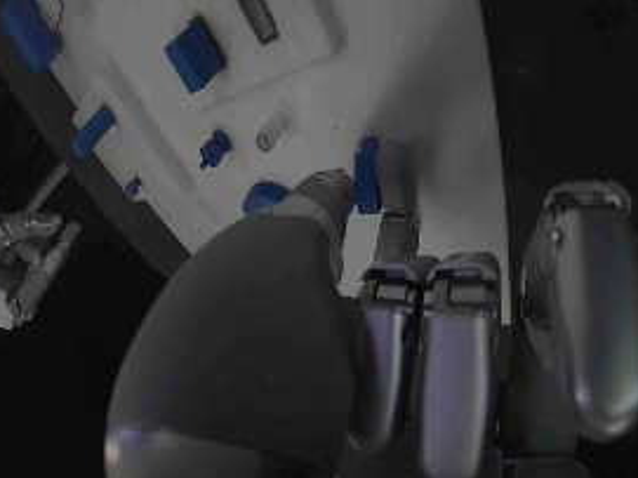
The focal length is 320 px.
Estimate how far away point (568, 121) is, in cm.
9.5
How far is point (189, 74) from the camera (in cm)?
12.5
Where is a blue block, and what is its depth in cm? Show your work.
Pixel: (194, 52)
Edge pixels: (183, 33), (209, 78)
Size in the image = sqrt((209 - 183)^2 + (78 - 33)^2) = 52 px
True size: about 2.0 cm
Distance from the camera = focal length * true size / size in the image = 320 * 2.0 / 52 = 12.3 cm
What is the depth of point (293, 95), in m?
0.144
